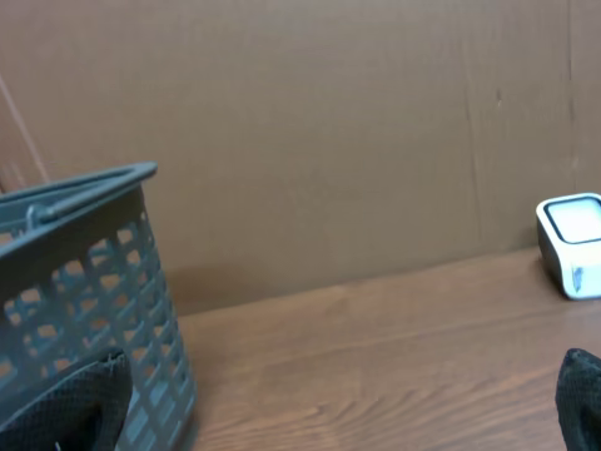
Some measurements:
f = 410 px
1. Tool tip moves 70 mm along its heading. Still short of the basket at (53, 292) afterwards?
yes
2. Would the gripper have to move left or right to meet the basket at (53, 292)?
left
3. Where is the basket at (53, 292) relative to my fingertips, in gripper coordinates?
left by 182 mm, then down by 78 mm, then forward by 140 mm
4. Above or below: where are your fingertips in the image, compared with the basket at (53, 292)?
below
